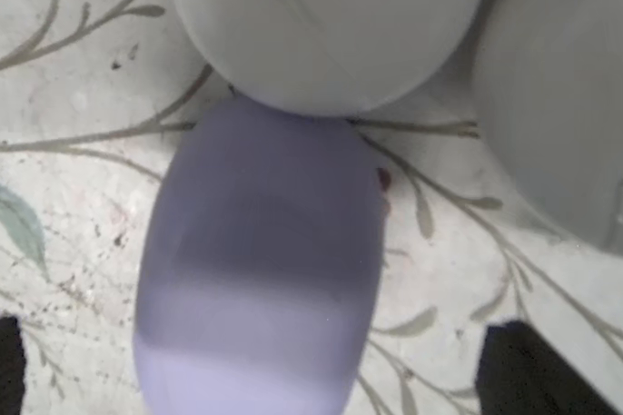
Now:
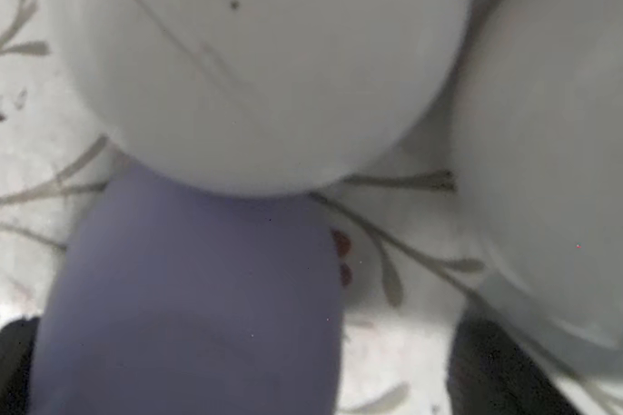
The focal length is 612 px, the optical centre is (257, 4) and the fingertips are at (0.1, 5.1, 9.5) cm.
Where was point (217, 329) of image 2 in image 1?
[292, 206]
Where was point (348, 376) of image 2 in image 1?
[385, 298]
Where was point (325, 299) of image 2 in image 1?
[372, 204]
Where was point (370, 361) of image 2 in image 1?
[404, 286]
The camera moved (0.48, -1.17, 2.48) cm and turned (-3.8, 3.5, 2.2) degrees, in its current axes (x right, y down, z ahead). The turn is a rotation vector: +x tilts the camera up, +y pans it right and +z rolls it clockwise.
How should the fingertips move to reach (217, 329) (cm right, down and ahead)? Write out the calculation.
Same point in image 1: (292, 206)
Lens distortion: small
Without the rotation = (292, 206) rotated by (3.8, -3.5, -2.2) degrees = (261, 161)
Parallax in y = 161 − 329 = -168 px
Pixels from centre = 161 − 4 = 157 px
Depth = (focal length × move down − pixels from centre × move ahead) / parallax = (612 × (-1.17) − 157 × 2.48) / (-168) = (-716.04 − 389.36) / (-168) = -1105.4 / (-168) = 6.6 cm
Right of the camera ≈ -0.4 cm
Down from the camera ≈ 3.3 cm
Offset = (right, down, depth) − fingertips = (-0.4, 3.3, 6.6) − (0.1, 5.1, 9.5) = (-0.5, -1.8, -2.9) cm
Between the fingers? no
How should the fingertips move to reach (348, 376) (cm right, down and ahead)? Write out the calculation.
Same point in image 1: (385, 298)
Lens distortion: small
Without the rotation = (385, 298) rotated by (3.8, -3.5, -2.2) degrees = (353, 242)
Parallax in y = 242 − 376 = -134 px
Pixels from centre = 242 − 4 = 238 px
Depth = (focal length × move down − pixels from centre × move ahead) / parallax = (612 × (-1.17) − 238 × 2.48) / (-134) = (-716.04 − 590.24) / (-134) = -1306.28 / (-134) = 9.7 cm
Right of the camera ≈ 1.5 cm
Down from the camera ≈ 5.6 cm
Offset = (right, down, depth) − fingertips = (1.5, 5.6, 9.7) − (0.1, 5.1, 9.5) = (1.4, 0.5, 0.2) cm
Between the fingers? yes
